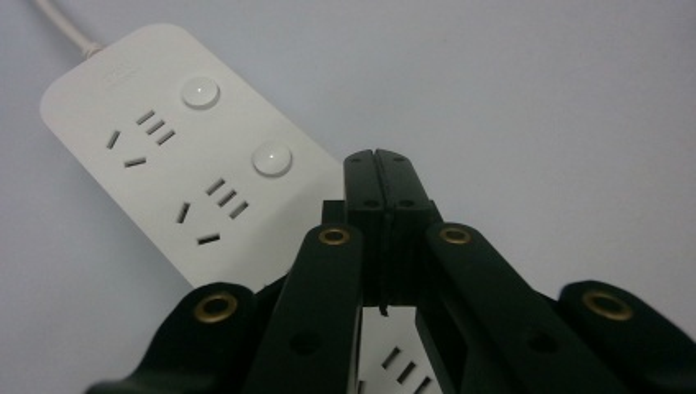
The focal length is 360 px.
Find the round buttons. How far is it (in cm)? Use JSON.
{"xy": [271, 160], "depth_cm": 13.5}
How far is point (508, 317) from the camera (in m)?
0.056
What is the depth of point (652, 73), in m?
0.203
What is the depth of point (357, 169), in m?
0.101
